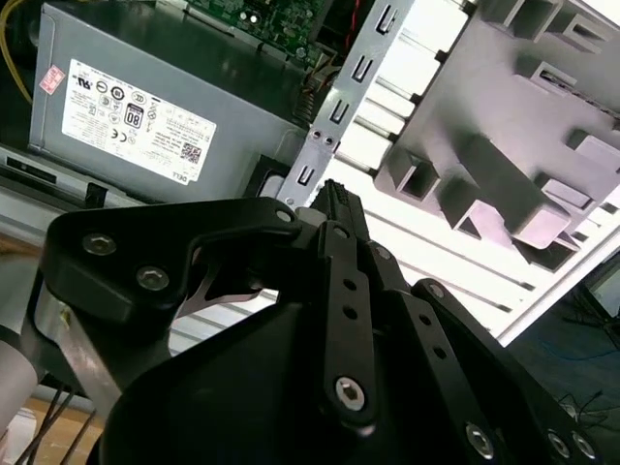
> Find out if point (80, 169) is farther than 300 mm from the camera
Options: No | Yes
No
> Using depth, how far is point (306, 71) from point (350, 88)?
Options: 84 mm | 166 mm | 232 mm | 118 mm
166 mm
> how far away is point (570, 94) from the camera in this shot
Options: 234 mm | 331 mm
331 mm
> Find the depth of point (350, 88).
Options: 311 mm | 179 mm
179 mm
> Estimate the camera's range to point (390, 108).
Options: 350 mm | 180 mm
350 mm
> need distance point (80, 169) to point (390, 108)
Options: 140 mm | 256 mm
256 mm
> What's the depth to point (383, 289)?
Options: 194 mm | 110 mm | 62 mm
110 mm
